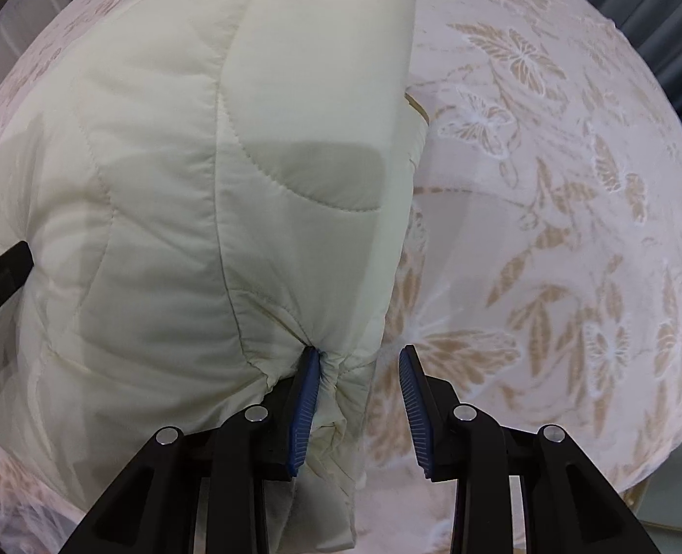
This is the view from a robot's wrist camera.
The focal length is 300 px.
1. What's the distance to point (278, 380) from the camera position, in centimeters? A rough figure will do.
Roughly 11 centimeters from the viewpoint.
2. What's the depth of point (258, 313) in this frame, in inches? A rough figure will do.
Point (258, 313) sits about 4 inches away.
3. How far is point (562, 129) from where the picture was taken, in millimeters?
I'd estimate 195 millimeters.
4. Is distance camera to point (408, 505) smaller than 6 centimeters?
no
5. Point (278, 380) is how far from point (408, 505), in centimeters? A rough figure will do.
They're about 11 centimeters apart.
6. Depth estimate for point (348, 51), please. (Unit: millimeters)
68 millimeters or so.
